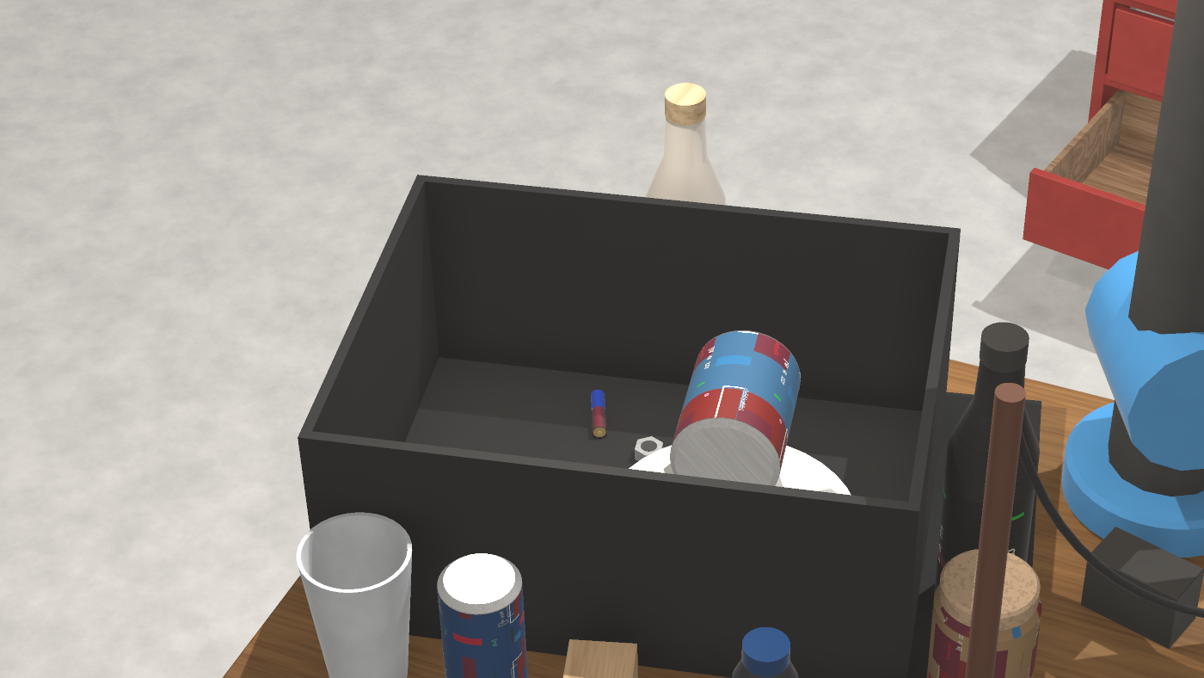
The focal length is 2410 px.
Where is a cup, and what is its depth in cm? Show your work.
Pixel: (364, 615)
Opposite edges: (306, 595), (409, 595)
Size in pixels = 409 − 306 = 103 px
Real size ≈ 6.6 cm
Distance from the camera = focal length × real size ÷ size in pixels = 2410 × 6.6 ÷ 103 = 154.4 cm
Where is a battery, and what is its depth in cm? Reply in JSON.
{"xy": [598, 413], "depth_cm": 180.6}
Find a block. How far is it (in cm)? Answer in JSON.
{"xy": [1147, 575], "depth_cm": 161.1}
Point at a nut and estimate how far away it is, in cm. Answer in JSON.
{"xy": [646, 446], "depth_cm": 178.5}
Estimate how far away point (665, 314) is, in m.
1.807
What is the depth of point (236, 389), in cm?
304.3
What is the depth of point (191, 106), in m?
3.556
